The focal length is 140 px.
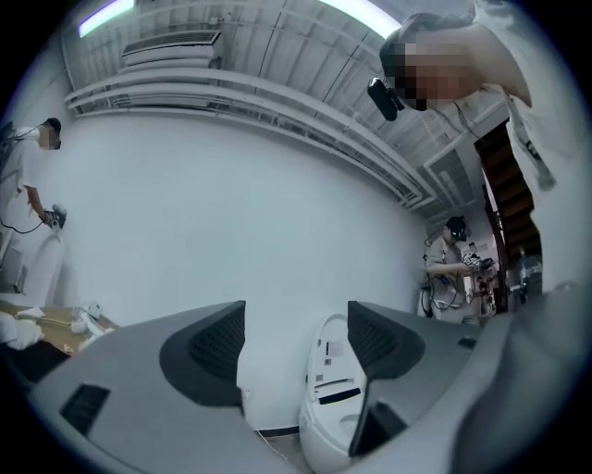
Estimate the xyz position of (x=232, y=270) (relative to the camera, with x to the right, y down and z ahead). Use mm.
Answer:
(-383, 206, 763)

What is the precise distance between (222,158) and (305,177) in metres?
0.74

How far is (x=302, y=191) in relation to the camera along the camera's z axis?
1164 mm

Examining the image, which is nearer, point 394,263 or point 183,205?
point 183,205

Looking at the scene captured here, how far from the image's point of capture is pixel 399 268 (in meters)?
1.36

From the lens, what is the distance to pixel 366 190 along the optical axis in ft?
5.19

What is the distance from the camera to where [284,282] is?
2.802ft

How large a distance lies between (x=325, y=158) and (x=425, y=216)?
2.50 metres

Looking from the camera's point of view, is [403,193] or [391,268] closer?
[391,268]

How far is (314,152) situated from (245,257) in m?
1.34

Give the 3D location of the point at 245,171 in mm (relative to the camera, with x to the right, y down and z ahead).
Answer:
(-415, -510, 1015)

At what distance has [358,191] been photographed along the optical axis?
149.8cm

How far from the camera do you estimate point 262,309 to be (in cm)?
75.0

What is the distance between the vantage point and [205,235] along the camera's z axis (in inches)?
30.09

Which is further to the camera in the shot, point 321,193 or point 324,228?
point 321,193

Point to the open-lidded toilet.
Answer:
(333, 398)

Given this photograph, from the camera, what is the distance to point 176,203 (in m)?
0.74

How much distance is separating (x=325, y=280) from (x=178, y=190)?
1216 millimetres
